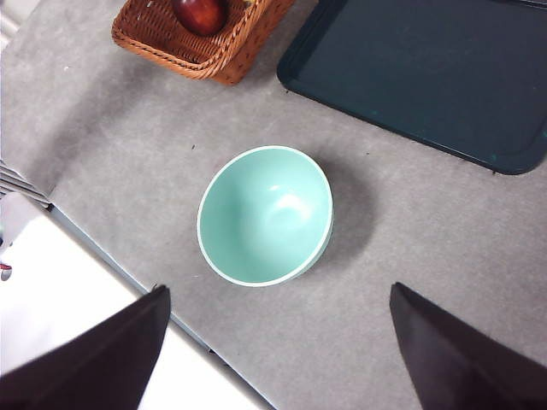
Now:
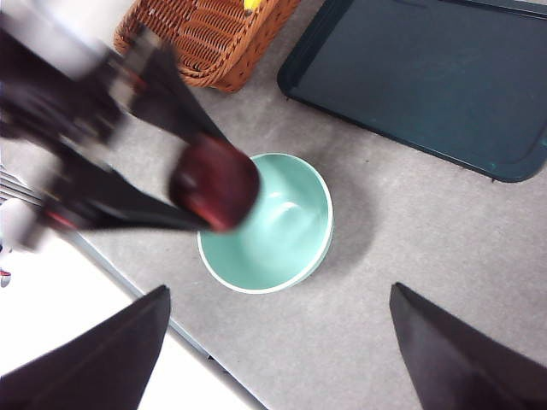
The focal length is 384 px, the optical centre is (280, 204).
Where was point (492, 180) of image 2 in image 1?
[493, 172]
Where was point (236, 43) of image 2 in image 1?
[235, 34]
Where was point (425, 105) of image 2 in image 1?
[426, 97]
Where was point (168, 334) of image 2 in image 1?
[169, 327]
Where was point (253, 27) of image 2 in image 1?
[252, 19]
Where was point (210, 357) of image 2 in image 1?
[211, 350]
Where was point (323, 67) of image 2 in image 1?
[323, 59]
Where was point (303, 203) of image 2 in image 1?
[303, 196]
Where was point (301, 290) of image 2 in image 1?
[301, 284]
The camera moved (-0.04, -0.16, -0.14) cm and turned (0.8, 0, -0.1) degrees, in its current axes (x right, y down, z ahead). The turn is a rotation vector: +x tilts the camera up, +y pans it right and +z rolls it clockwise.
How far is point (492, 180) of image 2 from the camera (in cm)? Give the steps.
Same point in image 1: (493, 172)
Lens distortion: small
Without the rotation = (493, 172) rotated by (-0.8, 0, 0.1) degrees = (493, 178)
Parallax in y = 178 - 180 = -2 px, too small to triangulate
Estimated depth ≈ 31.2 cm
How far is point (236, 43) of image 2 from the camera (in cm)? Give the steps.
Same point in image 1: (235, 34)
Lens distortion: small
Without the rotation = (235, 34) rotated by (-0.8, 0, 0.1) degrees = (236, 40)
Parallax in y = 40 - 43 = -3 px, too small to triangulate
Estimated depth ≈ 38.7 cm
